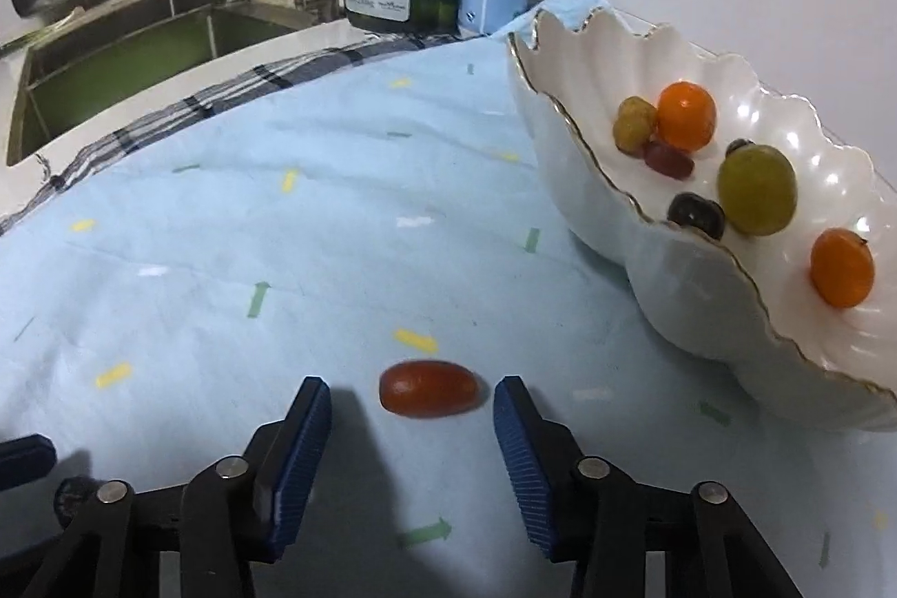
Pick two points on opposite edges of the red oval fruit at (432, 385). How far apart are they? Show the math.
Actual size ≈ 1.8 cm
Endpoints: (432, 359), (432, 418)
Size in the image = 418 - 359 = 59 px
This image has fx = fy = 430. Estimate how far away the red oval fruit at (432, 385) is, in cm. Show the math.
Distance from the camera = focal length · actual size / size in the image = 430 · 1.8 / 59 = 13.1 cm
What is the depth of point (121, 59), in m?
0.49
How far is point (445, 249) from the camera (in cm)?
16.8
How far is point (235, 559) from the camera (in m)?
0.05
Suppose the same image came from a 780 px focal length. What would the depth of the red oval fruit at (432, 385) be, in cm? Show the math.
Distance from the camera = focal length · actual size / size in the image = 780 · 1.8 / 59 = 23.8 cm
